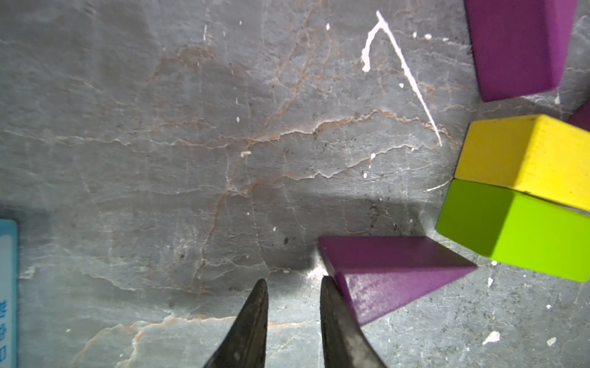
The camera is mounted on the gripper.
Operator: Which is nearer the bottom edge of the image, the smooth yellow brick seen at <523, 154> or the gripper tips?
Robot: the gripper tips
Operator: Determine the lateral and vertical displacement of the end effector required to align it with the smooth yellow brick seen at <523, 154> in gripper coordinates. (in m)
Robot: 0.094 m to the right, then 0.058 m up
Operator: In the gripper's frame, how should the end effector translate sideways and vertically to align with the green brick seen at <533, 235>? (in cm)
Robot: 10.2 cm to the right, then 2.7 cm up
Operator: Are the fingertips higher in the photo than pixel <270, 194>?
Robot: no
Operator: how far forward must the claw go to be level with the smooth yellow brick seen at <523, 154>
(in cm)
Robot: 1.6 cm
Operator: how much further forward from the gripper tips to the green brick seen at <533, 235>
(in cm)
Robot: 0.5 cm
